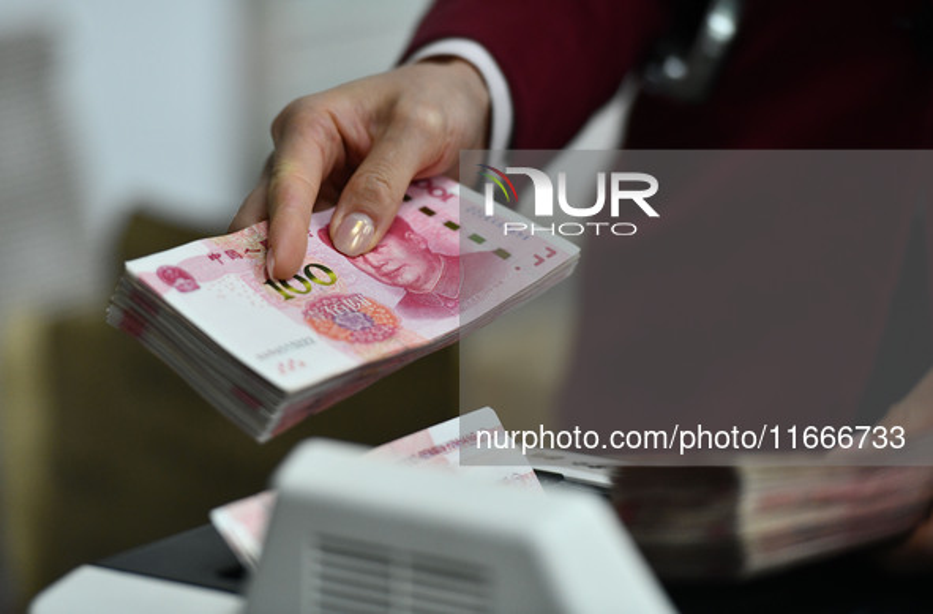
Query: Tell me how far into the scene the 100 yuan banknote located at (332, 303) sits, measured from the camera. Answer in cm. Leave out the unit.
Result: 47.2
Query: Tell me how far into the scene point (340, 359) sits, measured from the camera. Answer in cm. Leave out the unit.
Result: 44.3
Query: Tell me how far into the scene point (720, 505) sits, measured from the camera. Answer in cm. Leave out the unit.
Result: 39.0
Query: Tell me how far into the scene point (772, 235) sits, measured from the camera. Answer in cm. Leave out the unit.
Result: 59.3
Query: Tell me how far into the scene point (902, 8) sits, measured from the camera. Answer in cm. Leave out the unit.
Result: 56.0
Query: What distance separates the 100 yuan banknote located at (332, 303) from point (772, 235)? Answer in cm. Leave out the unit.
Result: 20.4
